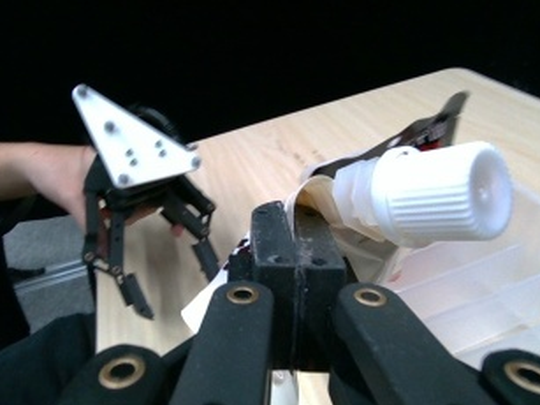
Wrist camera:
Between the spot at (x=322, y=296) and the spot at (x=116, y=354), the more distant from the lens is the spot at (x=322, y=296).
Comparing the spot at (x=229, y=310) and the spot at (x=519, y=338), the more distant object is the spot at (x=519, y=338).
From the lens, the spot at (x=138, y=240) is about 41 cm away.
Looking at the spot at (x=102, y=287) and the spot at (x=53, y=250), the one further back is the spot at (x=53, y=250).
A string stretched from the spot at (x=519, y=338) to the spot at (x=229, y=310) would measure 29 cm.
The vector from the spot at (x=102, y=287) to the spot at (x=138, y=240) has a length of 7 cm.
